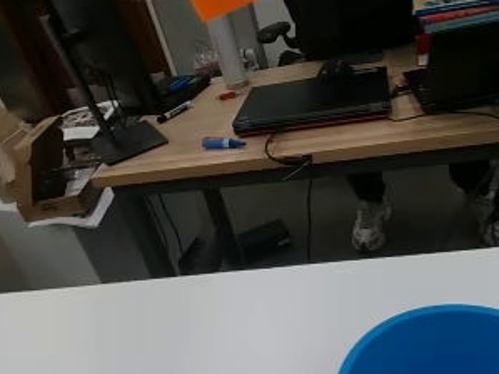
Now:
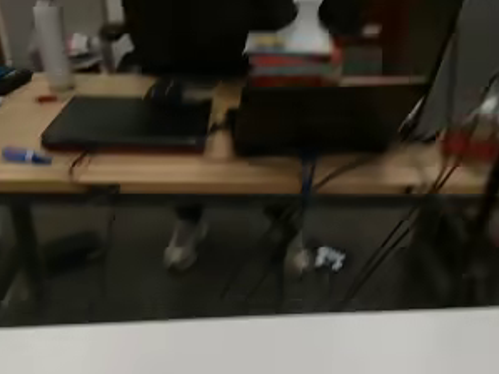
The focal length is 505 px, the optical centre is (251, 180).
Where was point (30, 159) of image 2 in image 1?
[227, 144]
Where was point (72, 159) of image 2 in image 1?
[264, 140]
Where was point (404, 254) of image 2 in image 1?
out of view
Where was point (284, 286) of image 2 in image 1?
hidden
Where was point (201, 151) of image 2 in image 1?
[387, 114]
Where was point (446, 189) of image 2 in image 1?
out of view
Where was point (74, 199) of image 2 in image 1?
[271, 176]
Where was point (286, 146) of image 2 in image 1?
[484, 92]
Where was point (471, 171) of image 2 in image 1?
out of view
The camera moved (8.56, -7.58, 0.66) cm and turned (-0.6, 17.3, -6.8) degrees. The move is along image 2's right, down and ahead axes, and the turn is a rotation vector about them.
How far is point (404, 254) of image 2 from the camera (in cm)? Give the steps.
Same point in image 1: out of view, so can't triangulate
Depth: about 210.7 cm
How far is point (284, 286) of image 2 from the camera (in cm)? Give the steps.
Same point in image 1: hidden, so can't triangulate
Depth: about 197.0 cm
